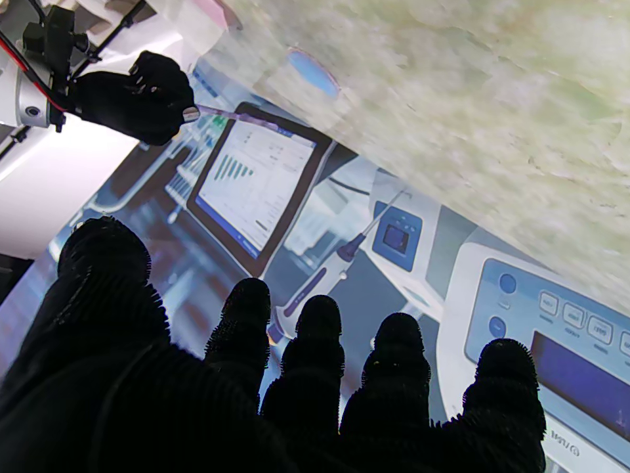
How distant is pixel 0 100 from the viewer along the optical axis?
29.9 cm

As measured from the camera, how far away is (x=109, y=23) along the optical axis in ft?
4.331

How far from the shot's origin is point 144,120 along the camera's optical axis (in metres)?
0.354

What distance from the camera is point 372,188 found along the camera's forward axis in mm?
741

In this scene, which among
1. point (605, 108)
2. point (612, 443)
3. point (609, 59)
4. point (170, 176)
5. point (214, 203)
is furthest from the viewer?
point (170, 176)

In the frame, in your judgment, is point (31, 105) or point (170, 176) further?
point (170, 176)

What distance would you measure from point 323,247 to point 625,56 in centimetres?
58.6

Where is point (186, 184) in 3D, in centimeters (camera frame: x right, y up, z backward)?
(-37.0, 14.8, -100.7)

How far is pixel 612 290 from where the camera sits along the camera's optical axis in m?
0.447

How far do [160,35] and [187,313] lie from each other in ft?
3.215

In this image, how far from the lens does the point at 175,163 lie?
106.7 cm

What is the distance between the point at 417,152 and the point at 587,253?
0.219m

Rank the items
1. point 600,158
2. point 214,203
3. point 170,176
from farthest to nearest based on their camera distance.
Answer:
point 170,176
point 214,203
point 600,158

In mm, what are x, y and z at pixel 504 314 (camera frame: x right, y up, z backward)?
(291, -120, -569)

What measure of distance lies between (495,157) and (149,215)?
94.2 centimetres

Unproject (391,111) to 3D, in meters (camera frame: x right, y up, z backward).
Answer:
(0.087, 0.143, -0.417)

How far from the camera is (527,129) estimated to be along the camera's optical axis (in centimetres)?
27.8

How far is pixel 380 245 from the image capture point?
687 millimetres

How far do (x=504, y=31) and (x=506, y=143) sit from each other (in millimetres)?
124

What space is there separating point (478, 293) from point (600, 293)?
15.3 cm

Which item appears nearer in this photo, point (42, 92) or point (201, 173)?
point (42, 92)

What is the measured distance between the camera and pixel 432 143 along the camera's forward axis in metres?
0.420

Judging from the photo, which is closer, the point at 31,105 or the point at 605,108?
the point at 605,108
